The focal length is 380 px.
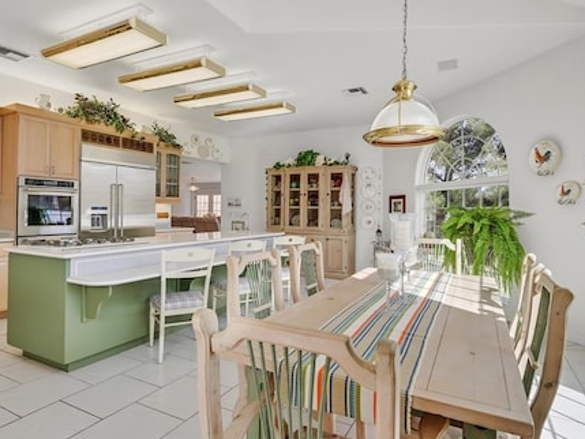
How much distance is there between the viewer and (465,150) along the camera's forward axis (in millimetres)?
4819

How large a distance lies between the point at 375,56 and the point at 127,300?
10.6ft

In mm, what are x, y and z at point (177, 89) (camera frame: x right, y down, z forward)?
(-1474, -1684, 4799)

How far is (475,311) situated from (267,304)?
1190 millimetres

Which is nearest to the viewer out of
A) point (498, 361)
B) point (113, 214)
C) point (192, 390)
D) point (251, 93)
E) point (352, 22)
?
point (498, 361)

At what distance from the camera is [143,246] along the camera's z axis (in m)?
3.23

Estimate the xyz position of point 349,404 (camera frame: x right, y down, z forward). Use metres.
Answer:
(0.15, 0.49, 1.02)

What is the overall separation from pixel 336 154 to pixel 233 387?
4.81 meters

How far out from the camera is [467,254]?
13.4 ft

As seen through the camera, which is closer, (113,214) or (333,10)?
(333,10)

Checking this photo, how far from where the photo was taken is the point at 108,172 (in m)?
5.00

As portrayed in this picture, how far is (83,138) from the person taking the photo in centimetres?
473

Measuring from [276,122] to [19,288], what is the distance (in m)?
4.37

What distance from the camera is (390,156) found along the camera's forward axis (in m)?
6.02

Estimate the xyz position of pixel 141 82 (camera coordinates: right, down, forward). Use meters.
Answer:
(-1.49, -1.35, 3.66)

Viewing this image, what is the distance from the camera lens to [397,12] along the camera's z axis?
9.94 ft

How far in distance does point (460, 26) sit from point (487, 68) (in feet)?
4.01

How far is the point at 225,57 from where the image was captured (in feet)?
12.1

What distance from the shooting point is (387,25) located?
3.08 meters

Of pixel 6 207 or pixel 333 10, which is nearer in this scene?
pixel 333 10

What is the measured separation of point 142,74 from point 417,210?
4.07 metres

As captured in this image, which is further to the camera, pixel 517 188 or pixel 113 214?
pixel 113 214

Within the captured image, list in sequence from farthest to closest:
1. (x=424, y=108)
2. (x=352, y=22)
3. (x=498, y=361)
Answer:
(x=352, y=22) > (x=424, y=108) > (x=498, y=361)
